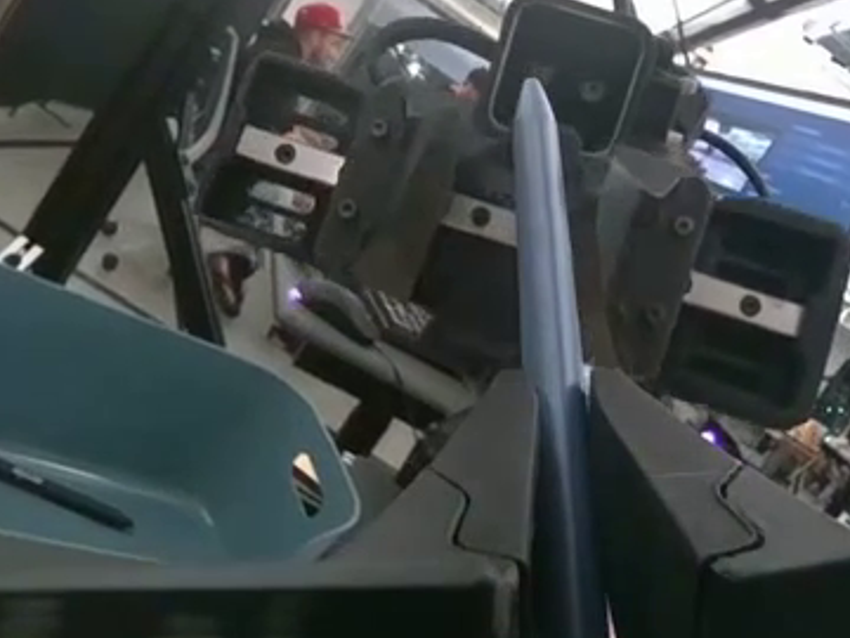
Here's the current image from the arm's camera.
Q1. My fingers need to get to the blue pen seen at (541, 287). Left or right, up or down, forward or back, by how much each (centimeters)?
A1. 0.2 left, then 1.2 up, then 1.3 forward

